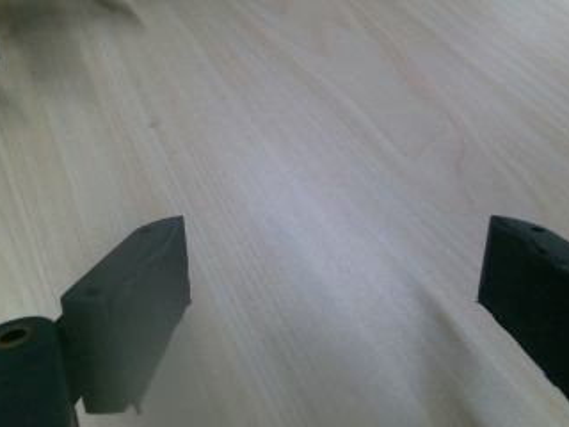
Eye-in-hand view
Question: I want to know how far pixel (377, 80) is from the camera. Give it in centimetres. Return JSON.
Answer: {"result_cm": 17.6}

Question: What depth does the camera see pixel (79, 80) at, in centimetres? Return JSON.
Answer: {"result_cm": 19.8}

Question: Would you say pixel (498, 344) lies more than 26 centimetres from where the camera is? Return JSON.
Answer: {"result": false}

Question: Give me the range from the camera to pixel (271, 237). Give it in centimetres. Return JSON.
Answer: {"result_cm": 14.2}

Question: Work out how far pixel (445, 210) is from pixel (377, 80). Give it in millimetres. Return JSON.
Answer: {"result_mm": 72}

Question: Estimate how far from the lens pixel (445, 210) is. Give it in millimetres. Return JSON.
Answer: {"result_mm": 140}

